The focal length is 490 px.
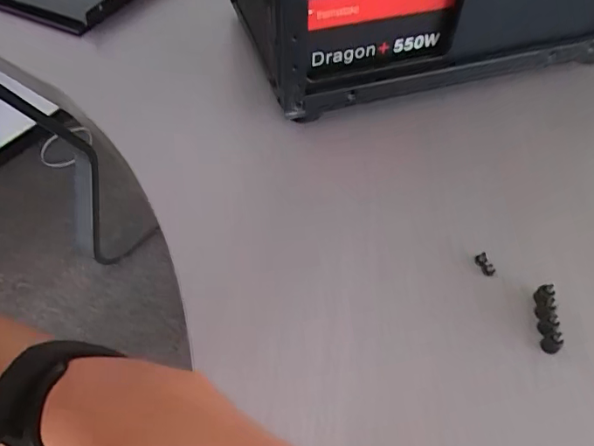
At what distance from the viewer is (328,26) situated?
1.117 feet

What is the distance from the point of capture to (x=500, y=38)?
407mm

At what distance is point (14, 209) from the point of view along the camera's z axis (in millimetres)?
1201

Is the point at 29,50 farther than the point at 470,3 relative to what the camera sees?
Yes

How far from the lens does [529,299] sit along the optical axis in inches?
10.93

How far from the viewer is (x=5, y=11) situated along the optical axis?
494mm

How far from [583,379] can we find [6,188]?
1284 mm

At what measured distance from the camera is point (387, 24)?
1.169ft

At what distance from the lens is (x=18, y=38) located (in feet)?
1.68

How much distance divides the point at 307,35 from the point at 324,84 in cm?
4.1

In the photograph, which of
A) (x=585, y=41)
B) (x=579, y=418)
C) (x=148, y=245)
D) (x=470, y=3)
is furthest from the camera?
(x=148, y=245)

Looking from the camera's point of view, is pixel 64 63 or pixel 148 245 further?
pixel 148 245

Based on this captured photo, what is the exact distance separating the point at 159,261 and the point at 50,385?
1.02m

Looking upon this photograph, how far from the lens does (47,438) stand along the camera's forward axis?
0.17 meters

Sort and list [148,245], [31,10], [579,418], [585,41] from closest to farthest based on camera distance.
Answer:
[579,418] → [585,41] → [31,10] → [148,245]

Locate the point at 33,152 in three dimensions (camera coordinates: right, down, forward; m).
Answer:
(-0.625, -0.167, 1.151)

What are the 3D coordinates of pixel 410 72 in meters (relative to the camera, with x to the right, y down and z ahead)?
(0.088, -0.116, 0.375)

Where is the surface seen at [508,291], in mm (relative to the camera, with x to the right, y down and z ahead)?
(124, 40, 287)

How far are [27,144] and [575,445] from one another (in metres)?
1.23

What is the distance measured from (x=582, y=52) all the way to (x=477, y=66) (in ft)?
0.34

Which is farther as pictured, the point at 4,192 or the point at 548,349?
the point at 4,192

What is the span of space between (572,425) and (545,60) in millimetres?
292

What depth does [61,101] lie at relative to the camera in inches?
16.66
